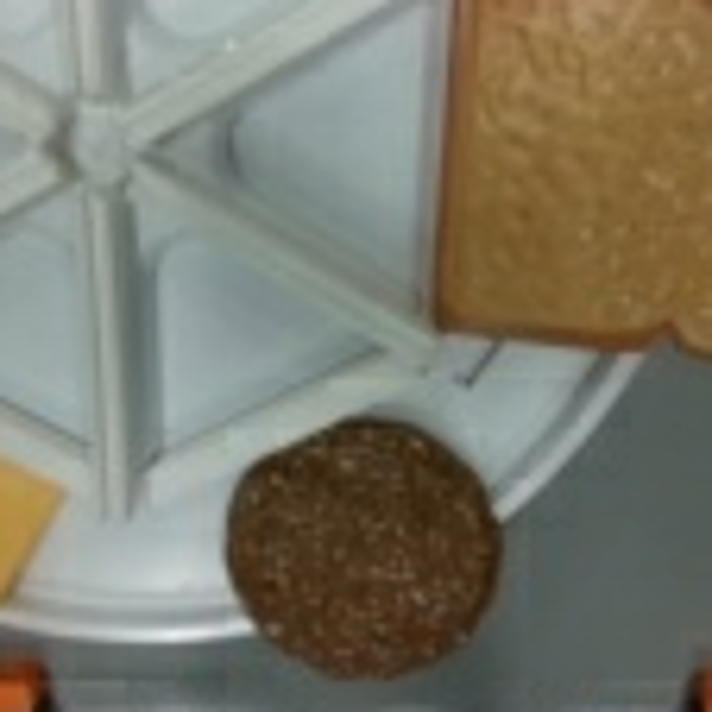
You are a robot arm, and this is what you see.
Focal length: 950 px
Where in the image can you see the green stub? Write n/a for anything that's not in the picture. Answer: n/a
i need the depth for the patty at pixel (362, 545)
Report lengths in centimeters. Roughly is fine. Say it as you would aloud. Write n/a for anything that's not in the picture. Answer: twenty-five centimetres
